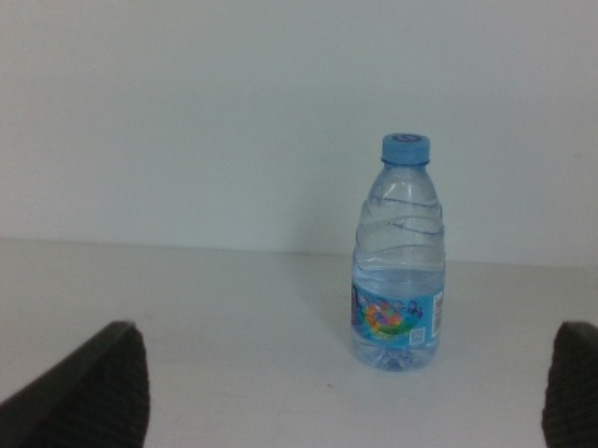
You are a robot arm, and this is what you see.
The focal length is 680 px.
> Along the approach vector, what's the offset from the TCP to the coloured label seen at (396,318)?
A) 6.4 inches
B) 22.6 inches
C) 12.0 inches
C
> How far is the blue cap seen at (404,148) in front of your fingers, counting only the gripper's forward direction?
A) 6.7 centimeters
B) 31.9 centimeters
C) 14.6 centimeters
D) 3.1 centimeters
B
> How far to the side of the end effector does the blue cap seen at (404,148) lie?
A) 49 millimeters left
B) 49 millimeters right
B
